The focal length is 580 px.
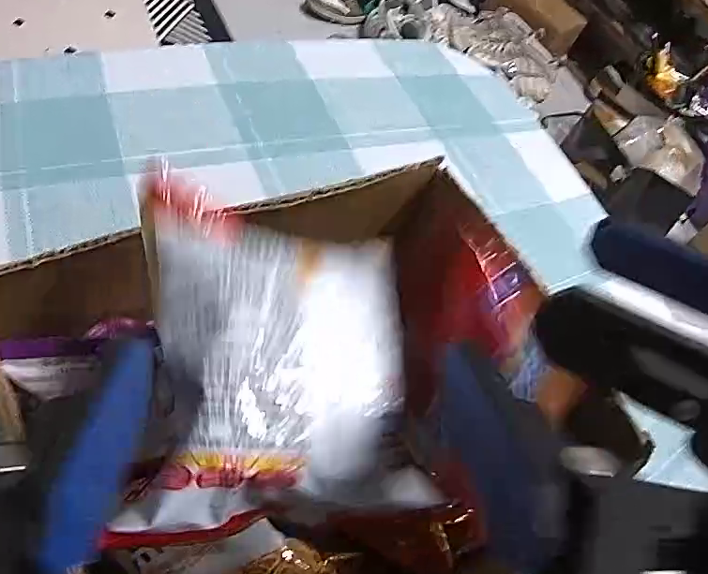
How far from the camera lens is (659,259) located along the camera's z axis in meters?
0.182

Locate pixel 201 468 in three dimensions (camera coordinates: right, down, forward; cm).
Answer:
(-4.7, 5.9, 17.2)

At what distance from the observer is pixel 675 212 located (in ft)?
3.460

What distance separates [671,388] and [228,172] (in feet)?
1.039

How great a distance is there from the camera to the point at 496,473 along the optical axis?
0.306 ft

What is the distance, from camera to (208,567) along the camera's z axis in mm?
197

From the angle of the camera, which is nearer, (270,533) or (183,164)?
(270,533)

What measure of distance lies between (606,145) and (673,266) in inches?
40.35

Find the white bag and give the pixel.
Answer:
(284, 349)

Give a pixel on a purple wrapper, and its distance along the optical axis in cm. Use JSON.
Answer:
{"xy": [59, 359], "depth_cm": 19.3}

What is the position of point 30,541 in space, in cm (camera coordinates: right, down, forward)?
(-4.4, 3.8, 6.7)

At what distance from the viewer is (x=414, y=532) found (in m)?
0.227

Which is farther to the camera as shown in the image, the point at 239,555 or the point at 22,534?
the point at 239,555

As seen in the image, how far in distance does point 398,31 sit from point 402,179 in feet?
4.360

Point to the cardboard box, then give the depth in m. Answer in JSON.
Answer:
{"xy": [87, 265], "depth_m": 0.190}

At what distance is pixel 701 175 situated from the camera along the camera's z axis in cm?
108.7

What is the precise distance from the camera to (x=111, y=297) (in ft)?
0.690

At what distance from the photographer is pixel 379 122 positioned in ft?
1.522

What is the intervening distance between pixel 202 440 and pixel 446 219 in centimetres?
16.7

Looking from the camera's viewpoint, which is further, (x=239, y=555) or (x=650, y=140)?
(x=650, y=140)
